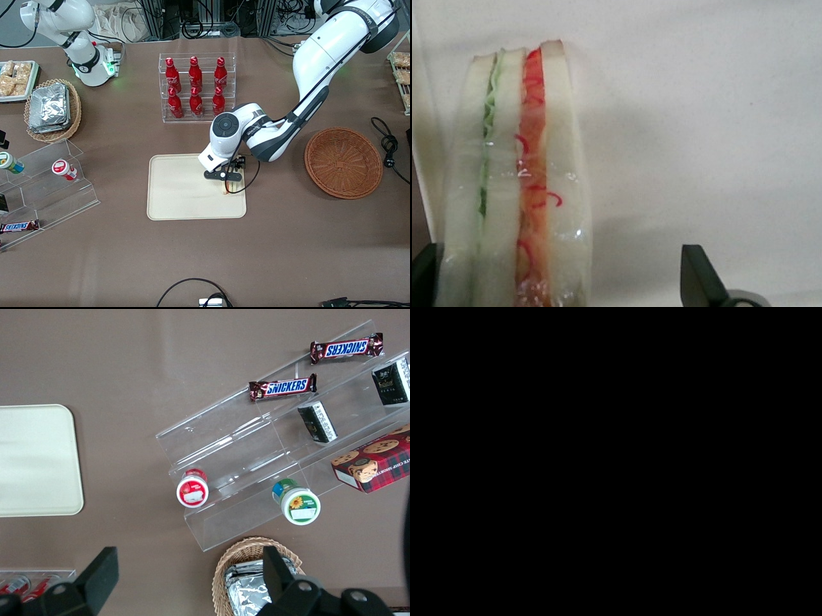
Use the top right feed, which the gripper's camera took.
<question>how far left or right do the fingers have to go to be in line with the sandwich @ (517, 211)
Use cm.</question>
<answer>left by 1.8 cm</answer>
